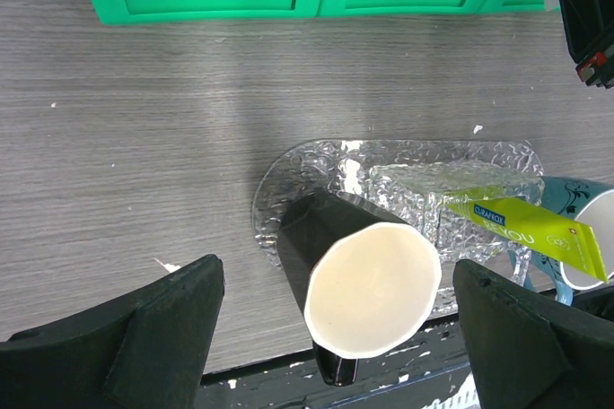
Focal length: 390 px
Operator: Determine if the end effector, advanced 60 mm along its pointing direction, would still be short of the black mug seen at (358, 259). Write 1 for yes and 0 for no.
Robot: 0
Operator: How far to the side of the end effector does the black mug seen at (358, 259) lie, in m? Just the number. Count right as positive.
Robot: +0.011
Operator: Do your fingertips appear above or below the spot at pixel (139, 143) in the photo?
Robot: below
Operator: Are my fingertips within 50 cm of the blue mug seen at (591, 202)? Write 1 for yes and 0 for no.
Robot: 1
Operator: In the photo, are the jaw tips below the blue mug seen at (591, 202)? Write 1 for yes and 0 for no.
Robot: 1
